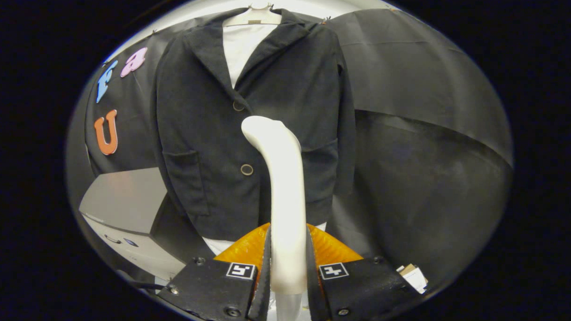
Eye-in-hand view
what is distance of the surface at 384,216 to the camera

About 20.3 in

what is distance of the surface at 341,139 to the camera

About 12.3 in

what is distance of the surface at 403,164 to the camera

About 15.9 in

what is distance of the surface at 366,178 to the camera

About 23.2 in

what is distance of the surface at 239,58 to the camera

About 7.8 in

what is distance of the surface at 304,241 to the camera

About 4.0 in

